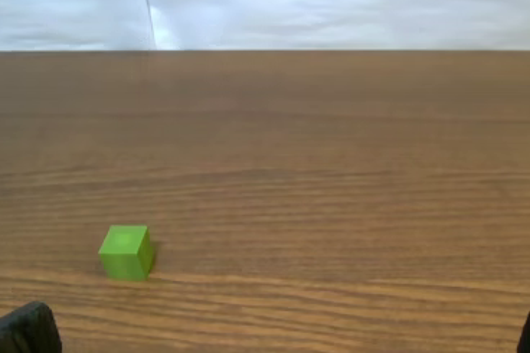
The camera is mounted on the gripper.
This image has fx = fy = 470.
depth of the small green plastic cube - 0.315 metres.
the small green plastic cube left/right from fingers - Left 0.110 metres.
